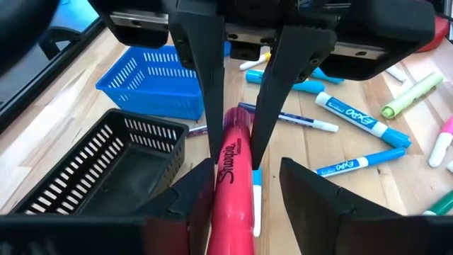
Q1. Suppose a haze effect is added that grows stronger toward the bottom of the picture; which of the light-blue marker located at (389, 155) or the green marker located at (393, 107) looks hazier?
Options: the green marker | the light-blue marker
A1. the light-blue marker

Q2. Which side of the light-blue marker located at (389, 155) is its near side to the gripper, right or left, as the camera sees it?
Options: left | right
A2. left

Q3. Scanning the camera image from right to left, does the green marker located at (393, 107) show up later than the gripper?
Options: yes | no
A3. no

